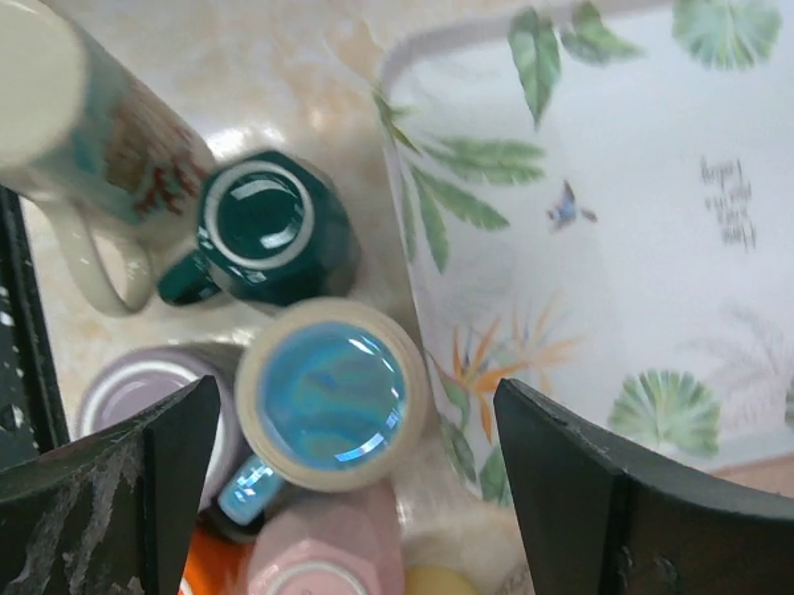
Out of the leaf-patterned tray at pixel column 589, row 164 and the orange mug at pixel column 215, row 569, the TCP is closer to the orange mug.
From the viewpoint of this photo, the dark green mug at pixel column 277, row 244 is 9 inches away.
